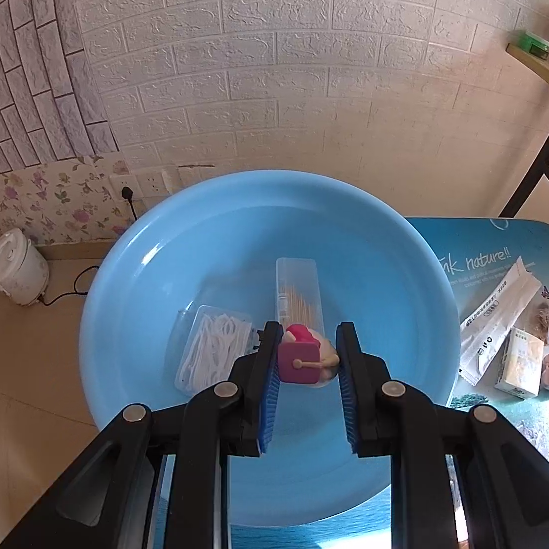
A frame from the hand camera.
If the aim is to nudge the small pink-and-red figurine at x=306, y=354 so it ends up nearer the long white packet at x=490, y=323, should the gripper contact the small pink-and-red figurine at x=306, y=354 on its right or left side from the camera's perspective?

left

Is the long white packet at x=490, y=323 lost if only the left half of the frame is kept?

yes

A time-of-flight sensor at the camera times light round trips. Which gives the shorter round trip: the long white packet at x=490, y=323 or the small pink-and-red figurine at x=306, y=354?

the small pink-and-red figurine

